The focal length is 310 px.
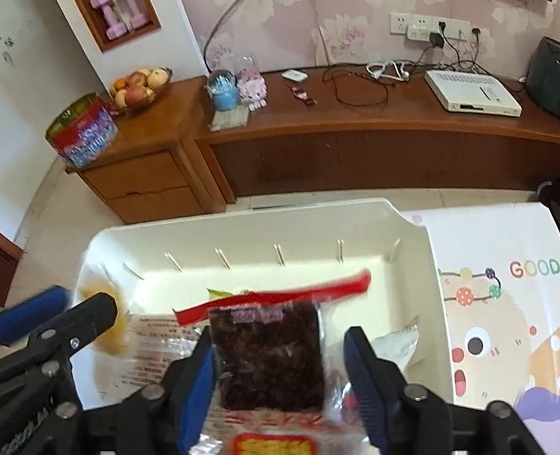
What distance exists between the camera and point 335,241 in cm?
27.5

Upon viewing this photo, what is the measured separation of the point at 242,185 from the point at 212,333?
1.120m

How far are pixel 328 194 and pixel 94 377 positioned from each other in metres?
1.064

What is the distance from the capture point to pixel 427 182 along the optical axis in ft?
3.587

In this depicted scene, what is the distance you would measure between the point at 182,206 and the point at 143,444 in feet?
3.588

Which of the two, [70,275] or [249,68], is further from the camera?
[70,275]

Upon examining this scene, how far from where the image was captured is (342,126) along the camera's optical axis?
896 mm

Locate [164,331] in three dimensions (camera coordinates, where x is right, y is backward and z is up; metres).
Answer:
(-0.098, -0.233, -0.087)

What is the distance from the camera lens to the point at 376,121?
2.842 ft

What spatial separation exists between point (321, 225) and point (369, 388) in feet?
0.601

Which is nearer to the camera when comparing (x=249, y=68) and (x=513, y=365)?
(x=513, y=365)

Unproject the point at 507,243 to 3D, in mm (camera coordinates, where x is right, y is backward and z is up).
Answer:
(258, -273, -12)

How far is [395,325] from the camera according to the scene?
0.252 m

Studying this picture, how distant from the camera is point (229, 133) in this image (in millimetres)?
958

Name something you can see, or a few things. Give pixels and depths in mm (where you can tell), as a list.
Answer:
- bin (425, 260): 207 mm
- dark packet (273, 354)
- clear wrapper (397, 342)

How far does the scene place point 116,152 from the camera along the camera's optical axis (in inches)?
33.35

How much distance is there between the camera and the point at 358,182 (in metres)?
1.131

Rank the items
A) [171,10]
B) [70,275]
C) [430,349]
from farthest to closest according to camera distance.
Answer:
[70,275] → [171,10] → [430,349]
